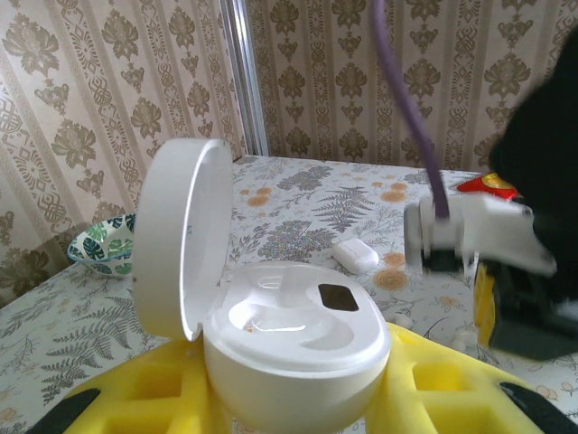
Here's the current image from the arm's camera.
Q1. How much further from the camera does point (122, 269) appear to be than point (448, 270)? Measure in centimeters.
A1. 24.5 centimeters

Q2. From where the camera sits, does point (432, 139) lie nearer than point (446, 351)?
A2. no

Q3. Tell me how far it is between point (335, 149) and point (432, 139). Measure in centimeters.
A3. 21.6 centimeters

